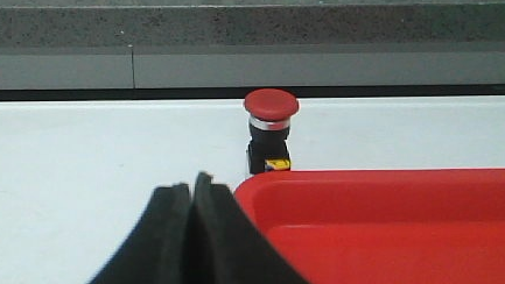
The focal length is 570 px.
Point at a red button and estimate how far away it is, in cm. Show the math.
Pixel: (273, 105)
Opposite edges: (244, 104), (299, 104)
Apparent size = 299 - 244 = 55 px
Actual size ≈ 3.8 cm
Distance = focal length × actual size / apparent size = 570 × 3.8 / 55 = 39.4 cm
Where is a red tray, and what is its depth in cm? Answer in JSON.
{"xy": [443, 258], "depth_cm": 36.4}
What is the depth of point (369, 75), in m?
0.57
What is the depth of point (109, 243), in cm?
38.1
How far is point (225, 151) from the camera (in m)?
0.48
